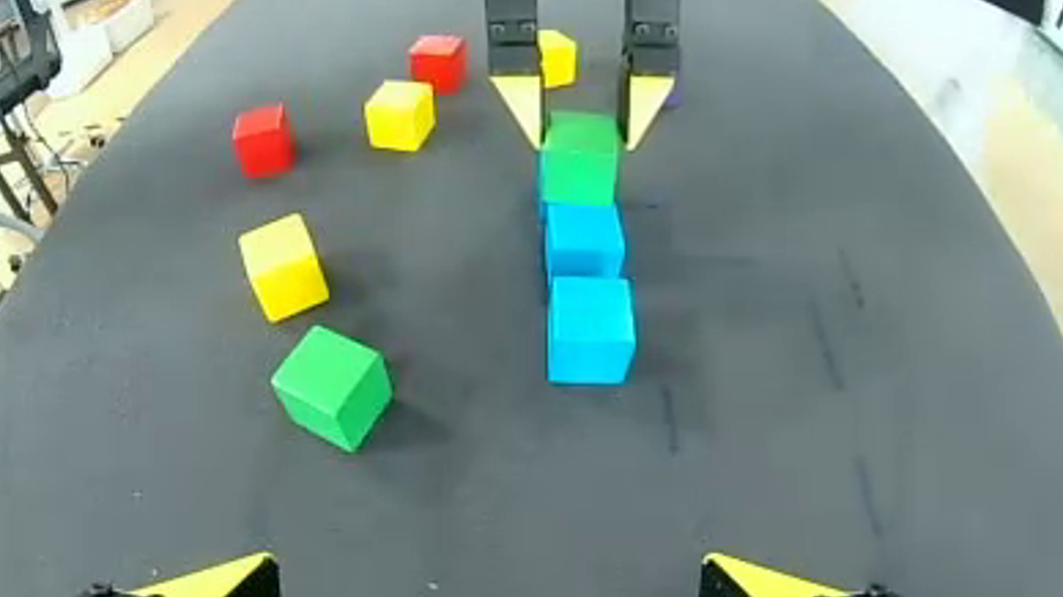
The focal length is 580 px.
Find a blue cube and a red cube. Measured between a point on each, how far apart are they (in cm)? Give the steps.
Blue cube: pixel (587, 310), depth ≈ 21.1 cm
Red cube: pixel (264, 132), depth ≈ 28.6 cm
Difference in the image plane ≈ 19.9 cm
Depth difference = 28.6 - 21.1 = 7.5 cm
Straight-line distance = sqrt(difference in the image plane^2 + depth difference^2) = sqrt(19.9^2 + 7.5^2) = 21.3 cm
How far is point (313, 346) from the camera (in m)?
0.203
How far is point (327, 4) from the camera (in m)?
0.470
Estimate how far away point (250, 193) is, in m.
0.301
